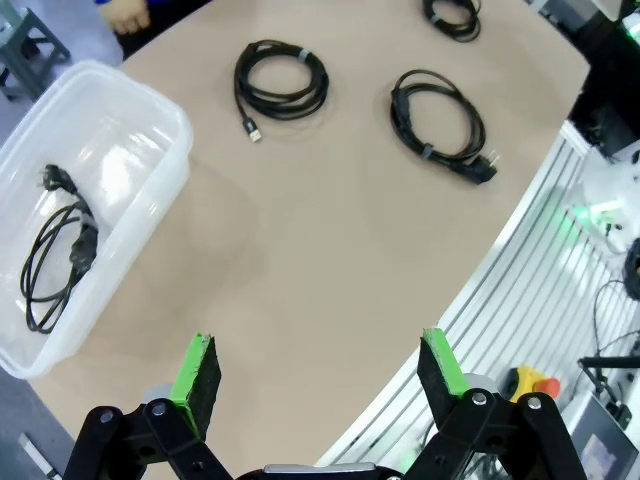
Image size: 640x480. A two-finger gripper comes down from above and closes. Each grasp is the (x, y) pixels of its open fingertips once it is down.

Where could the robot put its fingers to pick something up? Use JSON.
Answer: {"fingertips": [[445, 183], [454, 140]]}

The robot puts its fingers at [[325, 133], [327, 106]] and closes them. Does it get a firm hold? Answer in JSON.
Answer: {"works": false, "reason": "misses"}

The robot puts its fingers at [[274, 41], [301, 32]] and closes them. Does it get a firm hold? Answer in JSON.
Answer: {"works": false, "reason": "misses"}

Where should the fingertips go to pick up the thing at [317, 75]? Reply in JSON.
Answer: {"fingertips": [[218, 82], [263, 79]]}

